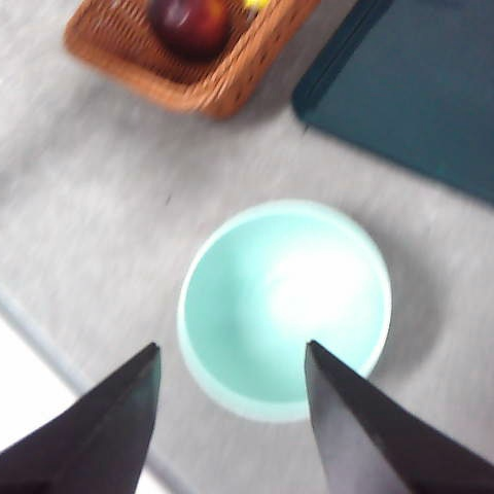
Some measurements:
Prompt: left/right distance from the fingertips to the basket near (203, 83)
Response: That's 19 mm to the left.

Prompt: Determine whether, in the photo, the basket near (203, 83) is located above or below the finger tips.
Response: In the photo, the basket near (203, 83) is above the finger tips.

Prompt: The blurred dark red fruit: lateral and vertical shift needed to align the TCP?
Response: Go 29 mm to the left and 102 mm up.

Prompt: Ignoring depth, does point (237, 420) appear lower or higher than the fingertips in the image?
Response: Point (237, 420) is lower in the image.

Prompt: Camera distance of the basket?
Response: Its depth is about 321 mm.

